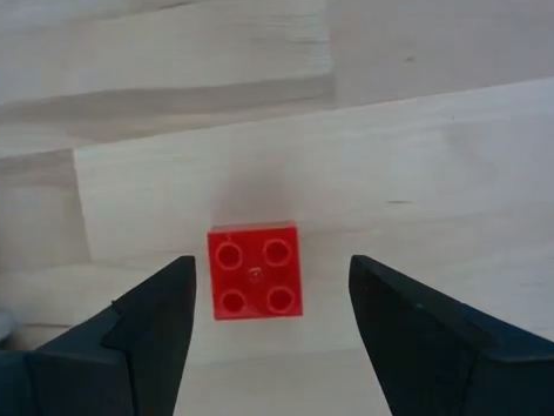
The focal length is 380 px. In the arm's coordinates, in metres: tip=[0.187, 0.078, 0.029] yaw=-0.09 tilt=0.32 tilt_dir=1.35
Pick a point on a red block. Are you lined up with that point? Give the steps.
Red block: pixel (255, 272)
Spot straight below the gripper: (259, 261)
Offset right in the image ≈ -0.002 m
Offset up in the image ≈ -0.004 m
Image right, in the arm's axes = (cos(yaw), sin(yaw)) = (cos(-0.09), sin(-0.09)) = (0.996, -0.090)
Image up, in the arm's axes = (-sin(yaw), cos(yaw)) = (0.090, 0.996)
Move = offset right × image right + offset up × image up = -0.002 × (0.996, -0.090) + (-0.004) × (0.090, 0.996) = (-0.002, -0.004) m
New position = tip + move = (0.187, 0.078) + (-0.002, -0.004) = (0.185, 0.074) m
Distance to move = √((-0.002)² + (-0.004)²) = 0.004 m
Lined up (within 0.02 m)? 0.004 < 0.02, so yes
